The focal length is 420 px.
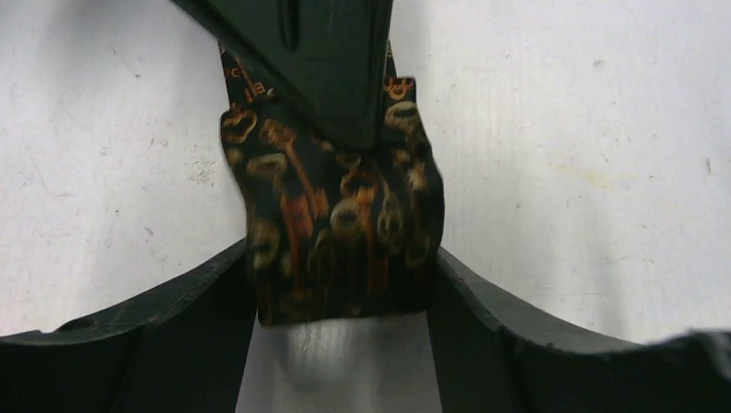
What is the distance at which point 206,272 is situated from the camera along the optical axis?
10.7cm

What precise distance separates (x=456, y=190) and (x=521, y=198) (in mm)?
24

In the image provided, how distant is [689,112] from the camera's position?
170mm

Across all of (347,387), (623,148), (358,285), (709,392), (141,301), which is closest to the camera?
(709,392)

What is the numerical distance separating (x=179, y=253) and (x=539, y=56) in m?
0.166

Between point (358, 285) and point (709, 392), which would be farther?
point (358, 285)

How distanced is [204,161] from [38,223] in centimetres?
6.8

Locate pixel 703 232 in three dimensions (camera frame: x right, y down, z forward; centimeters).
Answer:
(12.3, 1.0, 15.6)

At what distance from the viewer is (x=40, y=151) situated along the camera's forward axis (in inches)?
6.62

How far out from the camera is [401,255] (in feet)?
0.378

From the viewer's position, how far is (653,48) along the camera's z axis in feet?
0.590

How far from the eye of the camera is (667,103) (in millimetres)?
172

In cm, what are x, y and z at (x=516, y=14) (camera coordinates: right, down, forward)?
(6.6, -8.5, 18.6)

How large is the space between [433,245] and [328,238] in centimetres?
2.9

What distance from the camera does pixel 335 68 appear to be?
0.102m

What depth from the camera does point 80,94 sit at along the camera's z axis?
176 millimetres

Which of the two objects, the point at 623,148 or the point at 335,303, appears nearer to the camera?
the point at 335,303

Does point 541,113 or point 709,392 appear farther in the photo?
point 541,113

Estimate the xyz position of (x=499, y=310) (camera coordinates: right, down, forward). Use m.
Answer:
(0.027, 0.021, 0.086)

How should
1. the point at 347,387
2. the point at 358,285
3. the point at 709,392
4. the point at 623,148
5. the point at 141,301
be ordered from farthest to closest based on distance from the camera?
1. the point at 623,148
2. the point at 347,387
3. the point at 358,285
4. the point at 141,301
5. the point at 709,392

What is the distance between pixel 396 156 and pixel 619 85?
4.65 inches

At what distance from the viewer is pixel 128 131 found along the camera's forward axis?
170mm

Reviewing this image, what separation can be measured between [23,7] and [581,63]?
0.829 ft
